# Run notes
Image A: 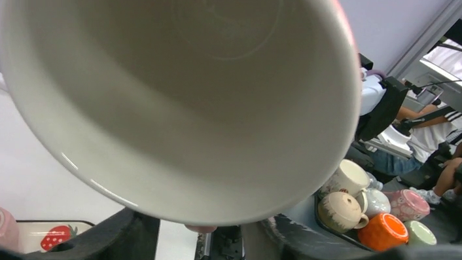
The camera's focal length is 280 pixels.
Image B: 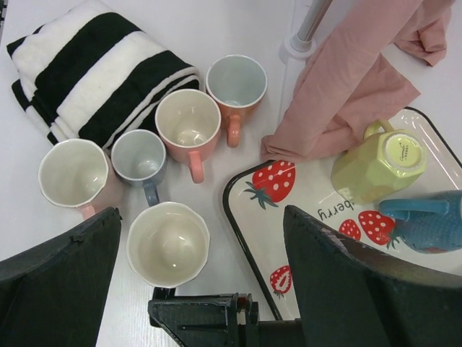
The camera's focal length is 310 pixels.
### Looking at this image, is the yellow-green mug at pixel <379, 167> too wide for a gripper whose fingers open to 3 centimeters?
yes

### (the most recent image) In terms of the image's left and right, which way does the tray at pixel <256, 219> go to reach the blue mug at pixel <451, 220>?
right

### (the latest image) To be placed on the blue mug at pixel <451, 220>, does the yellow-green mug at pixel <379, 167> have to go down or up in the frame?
down

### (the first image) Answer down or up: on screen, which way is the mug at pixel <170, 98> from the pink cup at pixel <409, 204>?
up

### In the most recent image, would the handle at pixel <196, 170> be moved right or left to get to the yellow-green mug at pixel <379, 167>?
right

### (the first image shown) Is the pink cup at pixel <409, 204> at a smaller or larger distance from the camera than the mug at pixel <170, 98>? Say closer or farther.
farther

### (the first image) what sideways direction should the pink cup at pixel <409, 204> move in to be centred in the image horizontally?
left

